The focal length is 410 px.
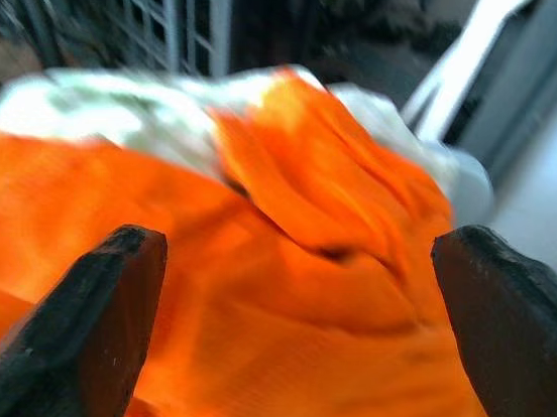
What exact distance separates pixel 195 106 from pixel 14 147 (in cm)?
9.2

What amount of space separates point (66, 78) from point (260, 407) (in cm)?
20.4

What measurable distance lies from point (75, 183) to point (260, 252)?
0.221 ft

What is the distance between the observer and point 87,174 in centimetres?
13.7

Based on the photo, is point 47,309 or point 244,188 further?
point 244,188

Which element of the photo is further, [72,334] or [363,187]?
[363,187]

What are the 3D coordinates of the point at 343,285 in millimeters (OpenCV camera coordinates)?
(24, 28, 151)

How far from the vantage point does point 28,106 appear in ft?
0.64

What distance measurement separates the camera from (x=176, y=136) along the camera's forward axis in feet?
0.61

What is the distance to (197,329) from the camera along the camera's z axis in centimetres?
12.1

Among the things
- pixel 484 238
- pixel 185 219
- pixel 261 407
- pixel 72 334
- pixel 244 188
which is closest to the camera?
pixel 72 334

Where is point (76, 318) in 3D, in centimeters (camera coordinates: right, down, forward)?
(-3.1, 1.7, 6.2)

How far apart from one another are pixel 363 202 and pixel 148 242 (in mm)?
119

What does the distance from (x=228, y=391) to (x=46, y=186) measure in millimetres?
87

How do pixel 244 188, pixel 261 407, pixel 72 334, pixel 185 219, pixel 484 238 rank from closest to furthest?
1. pixel 72 334
2. pixel 484 238
3. pixel 261 407
4. pixel 185 219
5. pixel 244 188

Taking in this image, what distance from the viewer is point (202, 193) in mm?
155

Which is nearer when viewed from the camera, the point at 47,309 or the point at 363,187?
the point at 47,309

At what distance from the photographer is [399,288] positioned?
0.540 feet

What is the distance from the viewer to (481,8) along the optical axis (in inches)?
28.58

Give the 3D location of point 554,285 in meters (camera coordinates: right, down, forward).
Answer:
(0.047, 0.013, 0.070)

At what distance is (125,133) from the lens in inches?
6.82

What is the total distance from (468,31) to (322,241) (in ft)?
2.49

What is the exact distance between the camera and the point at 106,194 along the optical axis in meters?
0.14
